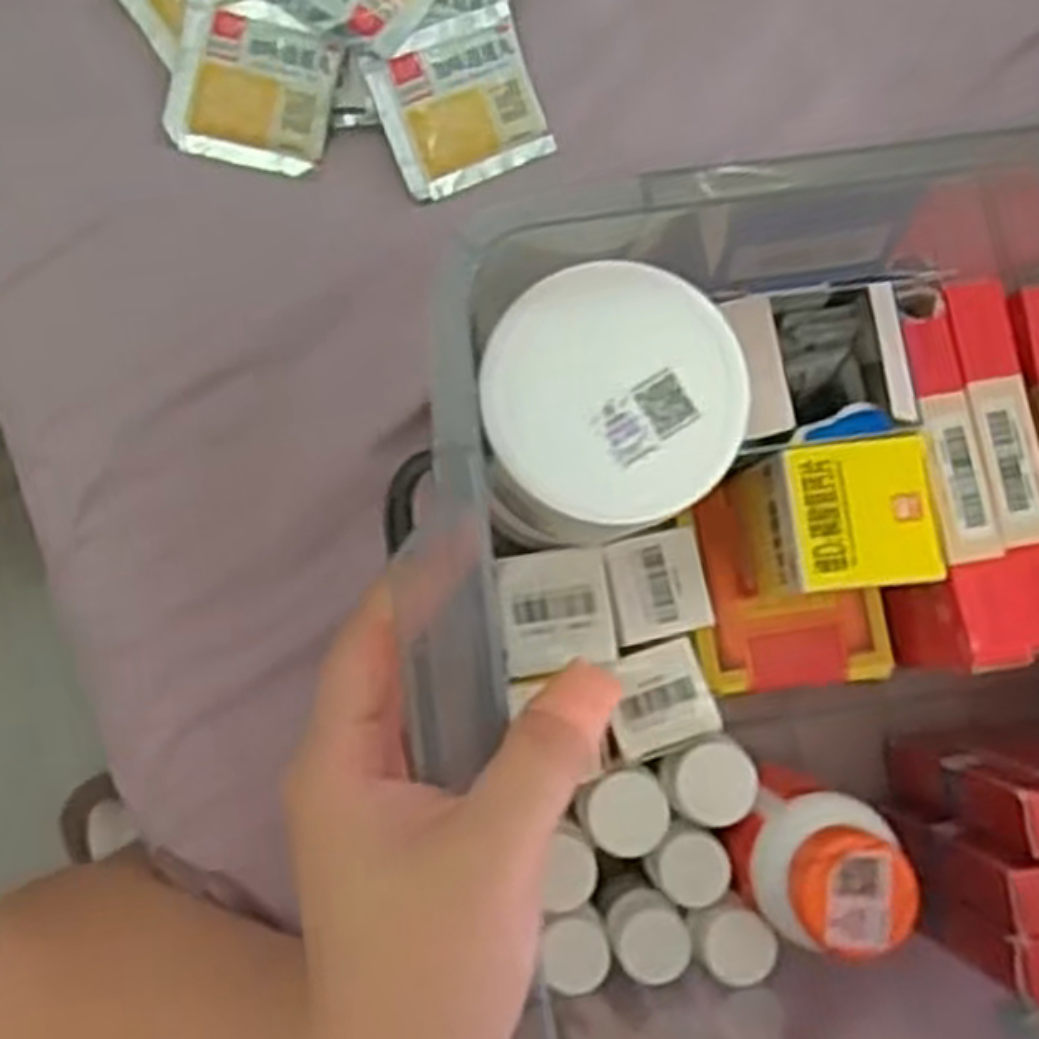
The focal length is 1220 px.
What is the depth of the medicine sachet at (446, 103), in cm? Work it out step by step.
Edge pixels: (425, 28), (480, 185)
True span ~ 7.0 cm
Span in pixels = sqrt((480 - 425)**2 + (185 - 28)**2) = 166 px
Distance = focal length * true span / span in pixels = 1220 * 7.0 / 166 = 51.4 cm
